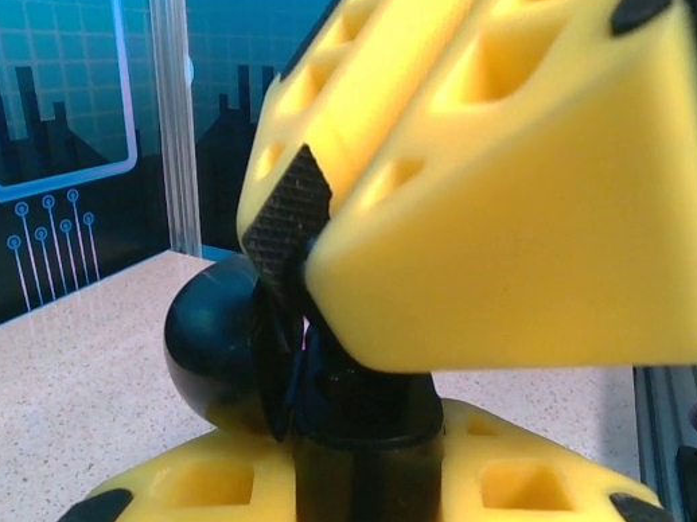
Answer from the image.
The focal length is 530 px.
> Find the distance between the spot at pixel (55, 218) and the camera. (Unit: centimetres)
About 71.2 cm.
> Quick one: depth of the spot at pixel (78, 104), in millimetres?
About 707 mm.
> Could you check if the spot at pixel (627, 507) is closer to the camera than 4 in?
Yes.
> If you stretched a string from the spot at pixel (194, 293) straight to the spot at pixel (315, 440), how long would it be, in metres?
About 0.025 m.
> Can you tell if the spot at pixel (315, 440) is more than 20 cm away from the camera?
No.
